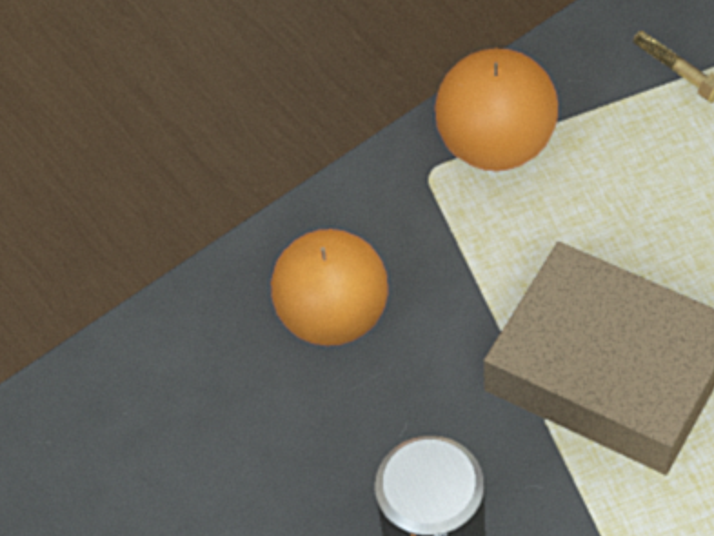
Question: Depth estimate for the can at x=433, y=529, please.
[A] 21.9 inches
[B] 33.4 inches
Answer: B

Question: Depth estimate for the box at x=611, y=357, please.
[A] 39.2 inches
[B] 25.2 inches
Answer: A

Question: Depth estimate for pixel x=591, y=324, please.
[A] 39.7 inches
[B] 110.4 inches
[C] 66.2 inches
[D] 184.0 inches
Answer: A

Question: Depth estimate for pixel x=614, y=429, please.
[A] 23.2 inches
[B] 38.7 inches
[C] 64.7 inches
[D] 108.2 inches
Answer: B

